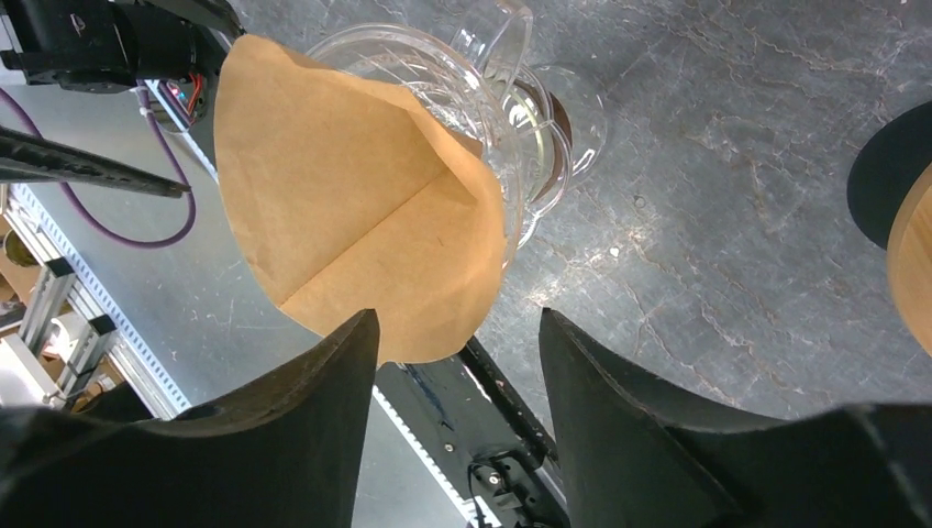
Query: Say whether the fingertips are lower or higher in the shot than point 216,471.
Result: higher
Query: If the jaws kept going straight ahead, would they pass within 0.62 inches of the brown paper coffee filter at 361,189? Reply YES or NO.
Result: NO
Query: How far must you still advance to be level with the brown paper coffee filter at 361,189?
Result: approximately 5.8 centimeters
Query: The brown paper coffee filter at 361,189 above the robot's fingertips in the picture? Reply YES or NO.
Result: YES
